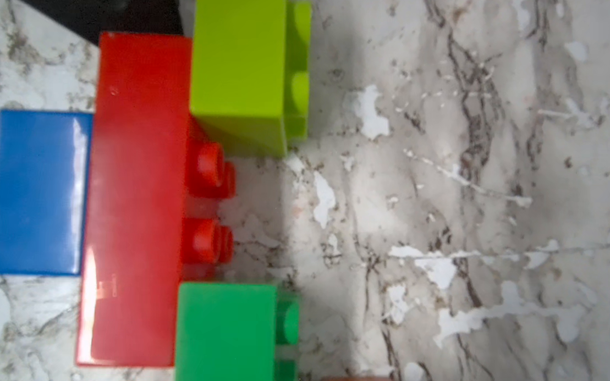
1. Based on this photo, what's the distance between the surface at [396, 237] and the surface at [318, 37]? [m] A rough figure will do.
0.06 m
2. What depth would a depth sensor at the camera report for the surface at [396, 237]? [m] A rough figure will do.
0.11 m
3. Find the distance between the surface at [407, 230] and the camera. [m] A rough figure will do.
0.11 m
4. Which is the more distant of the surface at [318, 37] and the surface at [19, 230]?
the surface at [318, 37]
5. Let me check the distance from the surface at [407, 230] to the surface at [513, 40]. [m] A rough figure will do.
0.06 m
